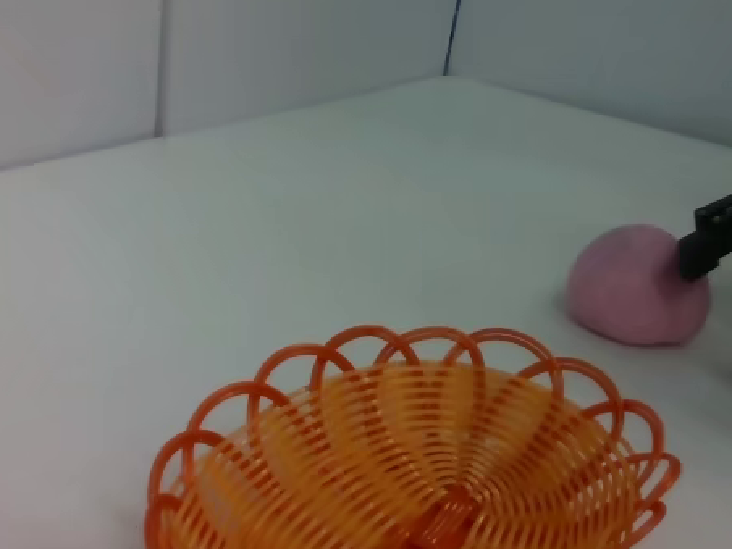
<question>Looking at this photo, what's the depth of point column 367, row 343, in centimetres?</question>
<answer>It's roughly 41.9 centimetres from the lens.</answer>
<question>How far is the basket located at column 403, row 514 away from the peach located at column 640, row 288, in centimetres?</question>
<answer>approx 18.0 centimetres</answer>
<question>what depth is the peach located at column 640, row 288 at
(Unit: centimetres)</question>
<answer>The camera is 43.5 centimetres from the peach located at column 640, row 288.</answer>
